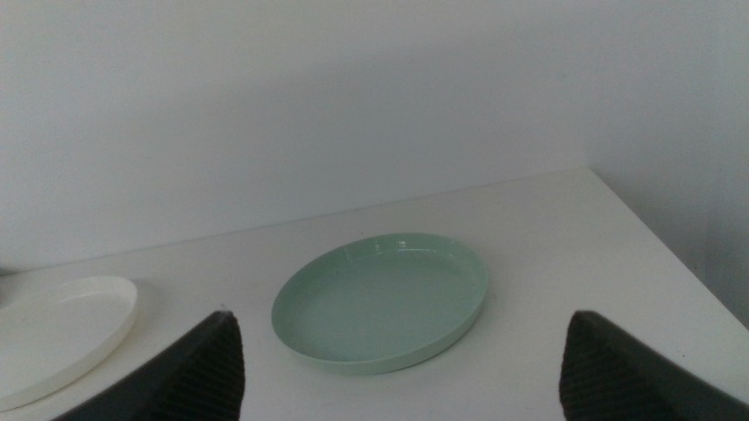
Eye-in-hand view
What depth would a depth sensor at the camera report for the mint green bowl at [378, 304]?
452 millimetres
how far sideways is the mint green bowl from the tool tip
left by 2 millimetres
